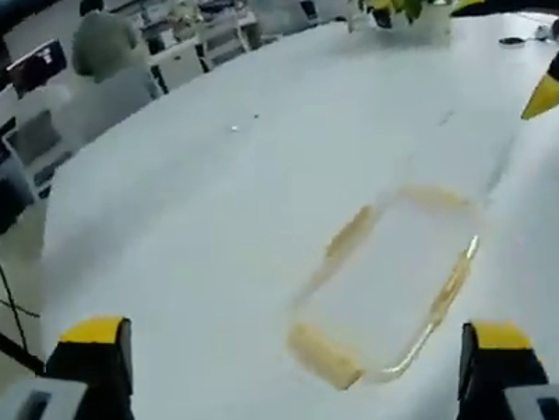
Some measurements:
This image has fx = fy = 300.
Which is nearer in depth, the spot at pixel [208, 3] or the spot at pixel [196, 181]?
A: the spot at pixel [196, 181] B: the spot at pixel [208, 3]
A
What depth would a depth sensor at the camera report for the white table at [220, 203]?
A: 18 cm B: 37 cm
B
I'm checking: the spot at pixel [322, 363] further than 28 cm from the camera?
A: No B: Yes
A
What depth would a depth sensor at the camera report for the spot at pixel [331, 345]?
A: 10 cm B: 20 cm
B
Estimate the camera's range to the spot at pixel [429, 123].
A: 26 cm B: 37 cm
B
